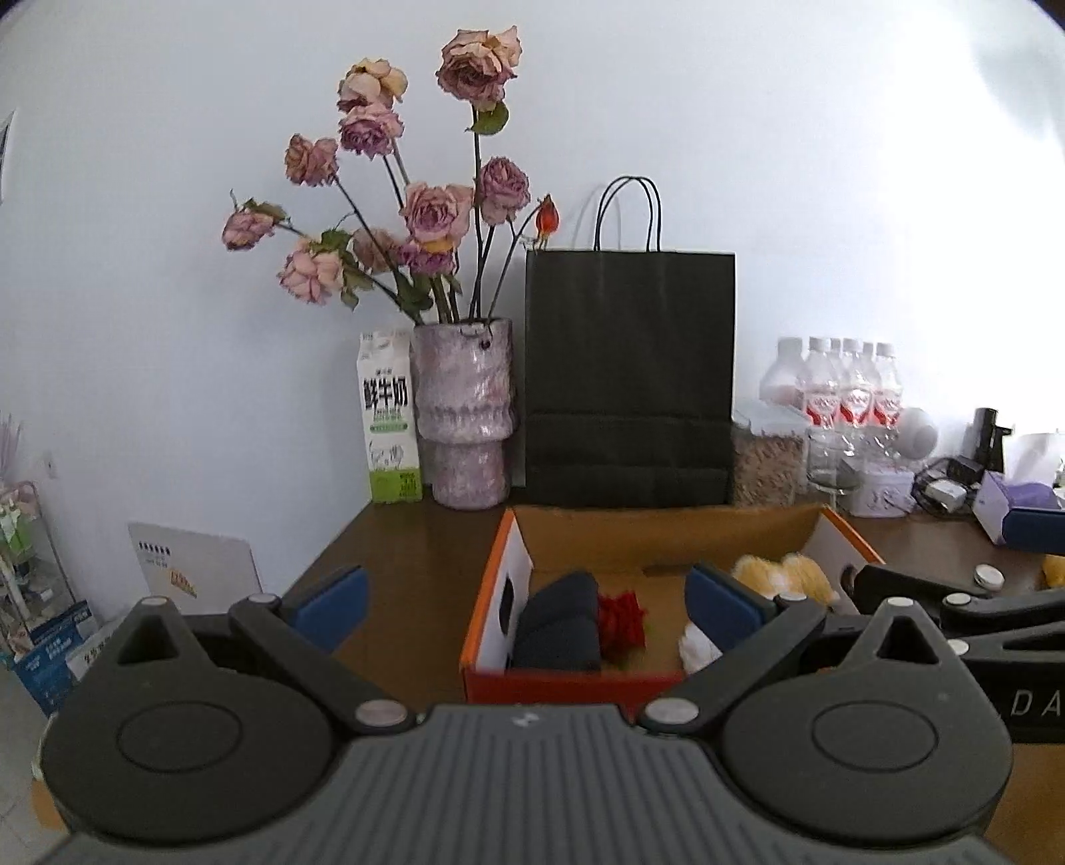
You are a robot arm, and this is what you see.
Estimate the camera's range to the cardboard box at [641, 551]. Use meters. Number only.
0.481
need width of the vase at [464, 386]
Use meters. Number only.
0.124
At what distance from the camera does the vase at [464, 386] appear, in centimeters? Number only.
59.4
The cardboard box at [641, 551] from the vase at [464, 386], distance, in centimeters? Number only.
28.3
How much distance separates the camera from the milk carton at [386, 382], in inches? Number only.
24.9
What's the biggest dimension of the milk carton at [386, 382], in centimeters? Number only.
23.4
